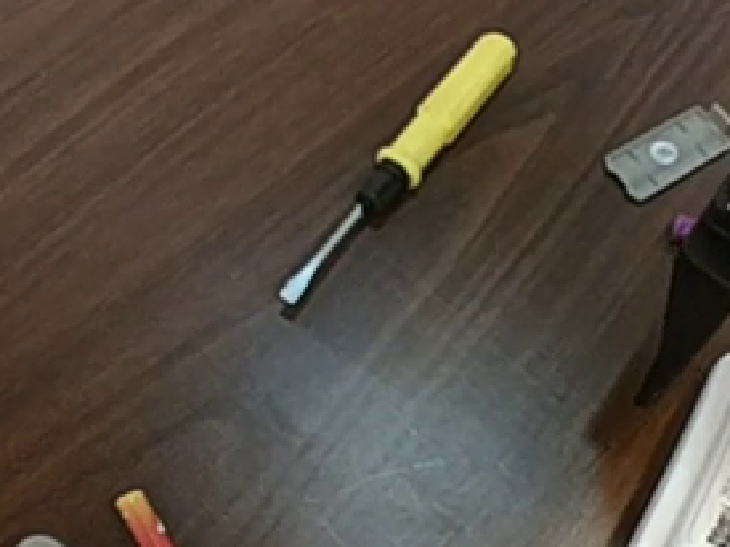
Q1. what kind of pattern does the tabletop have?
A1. It has a dark brown wood grain with streaks running diagonally.

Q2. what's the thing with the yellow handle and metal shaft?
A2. a flathead screwdriver

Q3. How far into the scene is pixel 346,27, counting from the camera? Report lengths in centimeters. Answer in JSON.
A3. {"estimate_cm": 38.3}

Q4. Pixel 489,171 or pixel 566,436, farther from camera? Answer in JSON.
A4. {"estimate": "pixel 489,171"}

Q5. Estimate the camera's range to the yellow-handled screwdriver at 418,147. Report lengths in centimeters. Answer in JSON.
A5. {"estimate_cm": 33.9}

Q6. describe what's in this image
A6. A flathead screwdriver lies on a dark brown wood-grain surface, with a small grey plate, a black tapered object, a white object and an orange-red item partly visible around the edges.

